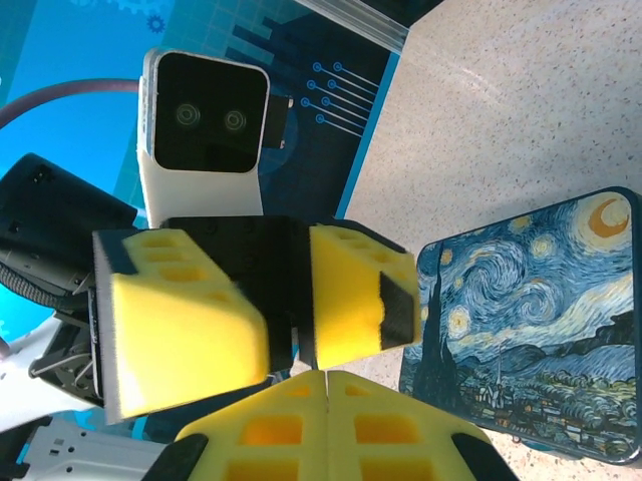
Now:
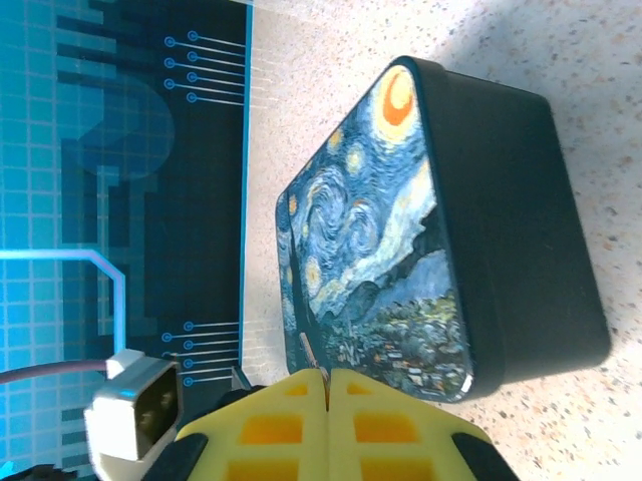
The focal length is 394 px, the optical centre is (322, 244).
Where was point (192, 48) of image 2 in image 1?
[333, 77]
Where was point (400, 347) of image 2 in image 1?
[560, 406]
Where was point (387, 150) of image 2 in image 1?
[586, 252]
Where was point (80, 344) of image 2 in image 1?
hidden
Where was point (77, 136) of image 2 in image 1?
hidden
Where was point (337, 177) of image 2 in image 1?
[515, 253]
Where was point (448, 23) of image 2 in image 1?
[629, 149]
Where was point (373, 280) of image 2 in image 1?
[540, 346]
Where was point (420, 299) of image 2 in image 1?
[596, 375]
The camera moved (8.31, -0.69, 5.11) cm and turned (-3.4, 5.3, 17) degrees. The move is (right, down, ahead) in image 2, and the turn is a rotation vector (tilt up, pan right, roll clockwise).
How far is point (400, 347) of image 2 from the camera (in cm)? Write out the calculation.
Match in image 1: (560, 406)
Lens distortion: small
Corrected for the turn = (560, 406) rotated by (3.4, -5.3, -17) degrees = (540, 306)
Shift in x = 540 - 400 = 140 px
Pixels from centre = 540 - 322 = 218 px
Depth = (focal length · move right - pixels from centre · move ahead) / shift = (394 · 8.31 - 218 · 5.11) / 140 = (3274.14 - 1113.98) / 140 = 2160.16 / 140 = 15.4 cm
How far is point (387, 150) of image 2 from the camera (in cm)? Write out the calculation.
Match in image 1: (586, 252)
Lens distortion: small
Corrected for the turn = (586, 252) rotated by (3.4, -5.3, -17) degrees = (526, 160)
Shift in x = 526 - 387 = 139 px
Pixels from centre = 526 - 322 = 204 px
Depth = (focal length · move right - pixels from centre · move ahead) / shift = (394 · 8.31 - 204 · 5.11) / 139 = (3274.14 - 1042.44) / 139 = 2231.7 / 139 = 16.1 cm
